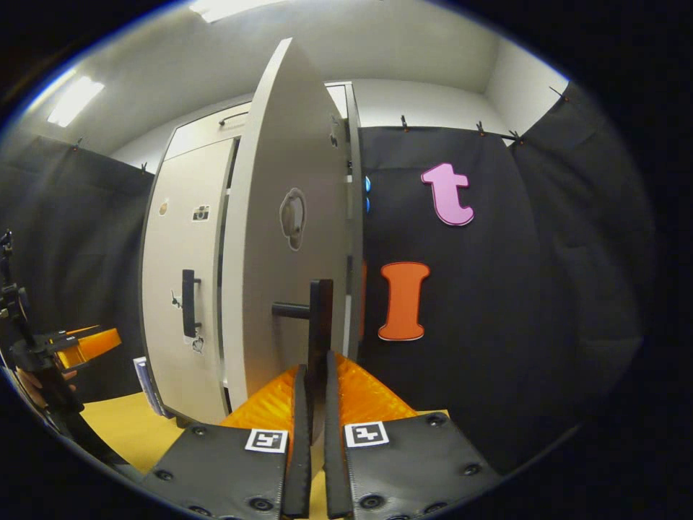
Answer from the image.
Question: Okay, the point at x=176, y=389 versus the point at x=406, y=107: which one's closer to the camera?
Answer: The point at x=176, y=389.

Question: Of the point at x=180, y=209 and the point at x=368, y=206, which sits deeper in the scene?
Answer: The point at x=368, y=206.

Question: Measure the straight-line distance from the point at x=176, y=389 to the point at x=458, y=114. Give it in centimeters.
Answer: 189.7 centimetres.

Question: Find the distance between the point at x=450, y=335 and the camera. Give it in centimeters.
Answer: 61.4 centimetres.

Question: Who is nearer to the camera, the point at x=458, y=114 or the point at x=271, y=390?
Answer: The point at x=271, y=390.

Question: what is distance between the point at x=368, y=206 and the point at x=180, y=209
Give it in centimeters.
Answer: 51.5 centimetres.

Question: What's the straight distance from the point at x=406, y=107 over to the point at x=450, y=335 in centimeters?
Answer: 141.4 centimetres.

